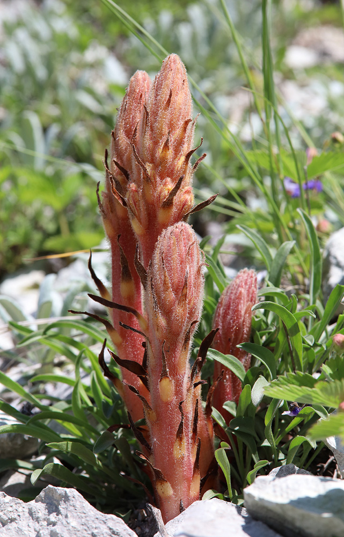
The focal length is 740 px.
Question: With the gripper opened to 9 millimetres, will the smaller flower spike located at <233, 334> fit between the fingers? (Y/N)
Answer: N.

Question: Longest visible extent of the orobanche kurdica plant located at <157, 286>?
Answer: ~222 millimetres.

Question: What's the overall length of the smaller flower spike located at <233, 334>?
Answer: ~88 millimetres.

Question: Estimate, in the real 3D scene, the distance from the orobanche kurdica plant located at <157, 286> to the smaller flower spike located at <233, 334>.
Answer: ~85 millimetres.

